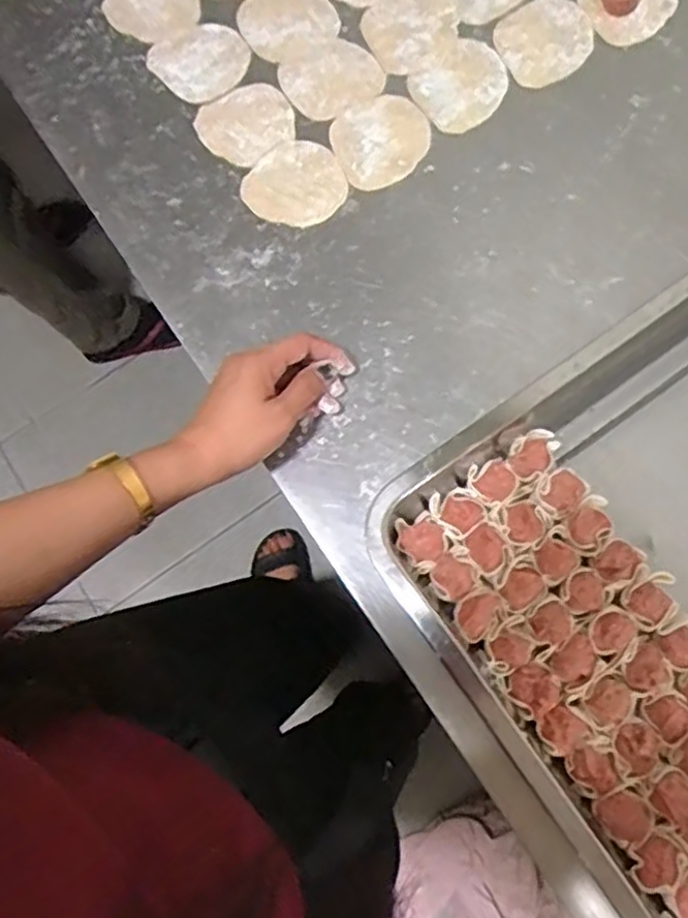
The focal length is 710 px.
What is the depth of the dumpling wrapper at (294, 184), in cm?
56.7
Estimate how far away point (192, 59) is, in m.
0.602
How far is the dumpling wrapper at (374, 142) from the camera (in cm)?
57.5
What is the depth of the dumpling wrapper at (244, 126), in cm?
58.4
